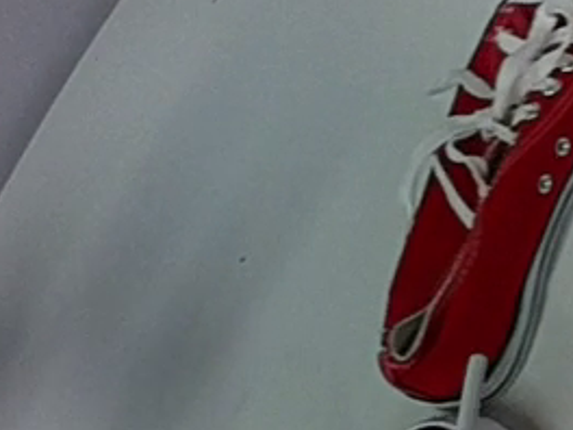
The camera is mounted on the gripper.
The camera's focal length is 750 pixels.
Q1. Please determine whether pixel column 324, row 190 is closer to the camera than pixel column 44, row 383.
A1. Yes

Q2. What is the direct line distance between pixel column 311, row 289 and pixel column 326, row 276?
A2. As the crow flies, pixel column 311, row 289 to pixel column 326, row 276 is 11 millimeters.

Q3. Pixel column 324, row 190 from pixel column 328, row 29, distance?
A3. From pixel column 324, row 190 to pixel column 328, row 29 it is 129 millimeters.

